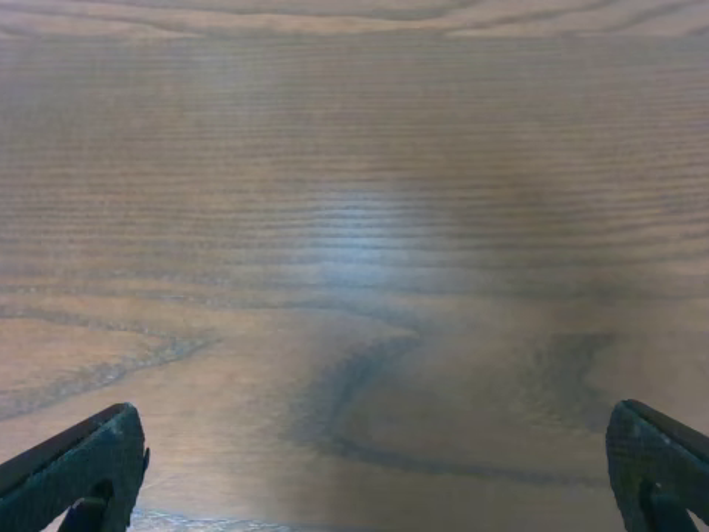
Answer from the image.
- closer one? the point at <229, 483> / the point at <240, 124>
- the point at <229, 483>
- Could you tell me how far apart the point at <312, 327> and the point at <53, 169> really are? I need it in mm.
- 148 mm
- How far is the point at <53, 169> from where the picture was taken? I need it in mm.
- 228 mm
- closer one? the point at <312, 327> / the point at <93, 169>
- the point at <312, 327>
